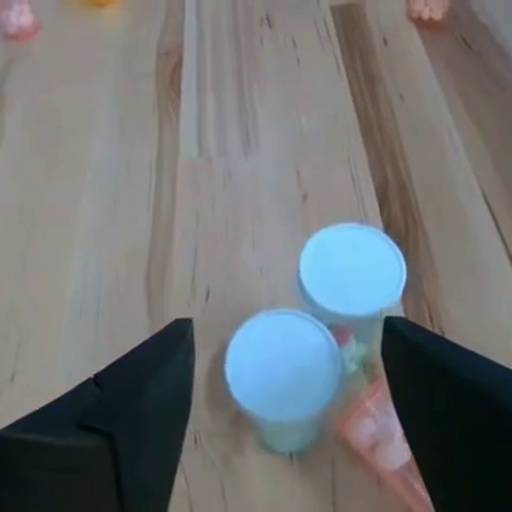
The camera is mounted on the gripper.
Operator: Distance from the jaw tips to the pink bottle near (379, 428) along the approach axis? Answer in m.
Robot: Around 0.025 meters.
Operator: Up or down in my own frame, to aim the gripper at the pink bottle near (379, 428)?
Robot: Down.
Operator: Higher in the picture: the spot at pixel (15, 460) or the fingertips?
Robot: The fingertips.
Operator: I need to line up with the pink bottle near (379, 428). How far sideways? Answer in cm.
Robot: Right by 3.1 centimeters.
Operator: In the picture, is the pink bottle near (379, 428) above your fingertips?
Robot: No.
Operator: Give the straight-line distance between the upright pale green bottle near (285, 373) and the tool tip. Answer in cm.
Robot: Around 1.1 centimeters.
